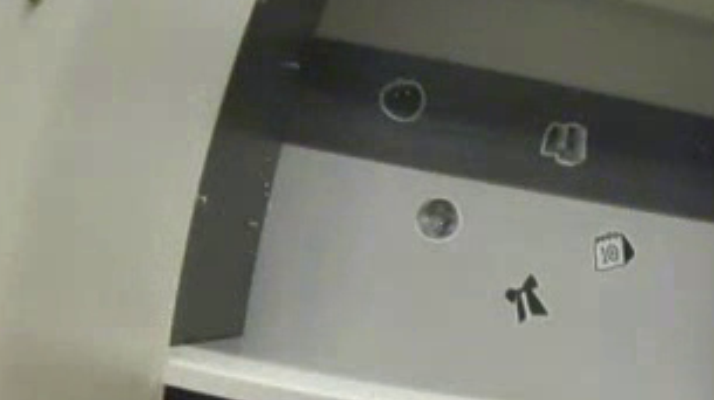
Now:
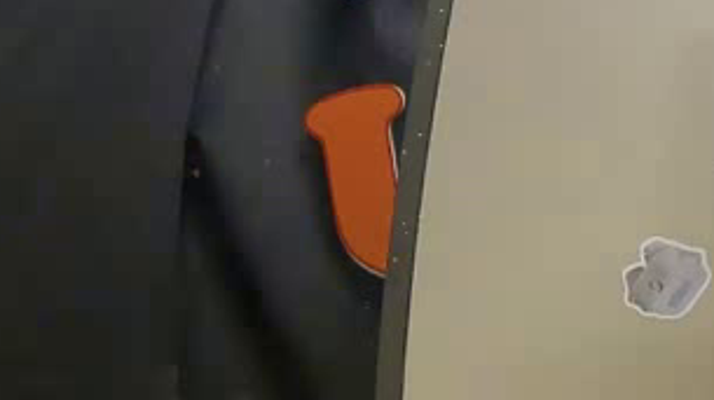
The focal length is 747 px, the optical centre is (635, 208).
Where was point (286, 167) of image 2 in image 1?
hidden
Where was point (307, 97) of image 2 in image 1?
hidden
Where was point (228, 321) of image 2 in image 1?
hidden
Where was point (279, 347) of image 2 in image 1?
hidden
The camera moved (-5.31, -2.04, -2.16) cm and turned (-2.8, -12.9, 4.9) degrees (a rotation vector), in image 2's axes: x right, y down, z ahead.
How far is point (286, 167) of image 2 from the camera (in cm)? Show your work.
Same point in image 1: hidden, so can't triangulate
Estimated depth ≈ 98.4 cm
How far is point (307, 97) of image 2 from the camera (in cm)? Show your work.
Same point in image 1: hidden, so can't triangulate
Estimated depth ≈ 100.6 cm
